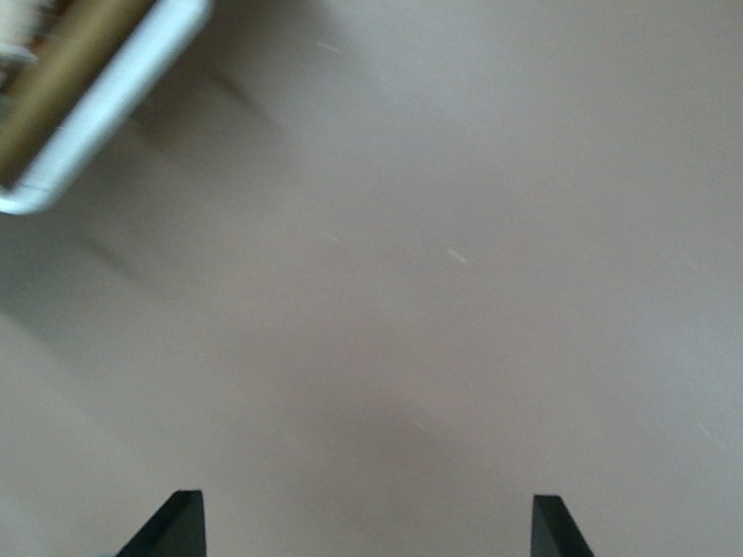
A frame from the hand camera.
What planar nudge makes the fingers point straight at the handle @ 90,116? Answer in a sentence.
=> The end effector points straight at the handle @ 90,116 after shifting 15.8 cm to the left and 14.4 cm up.
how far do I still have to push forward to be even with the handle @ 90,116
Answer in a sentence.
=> Moving straight along its axis, the tool tip reaches the level of the handle @ 90,116 after 14.9 cm.
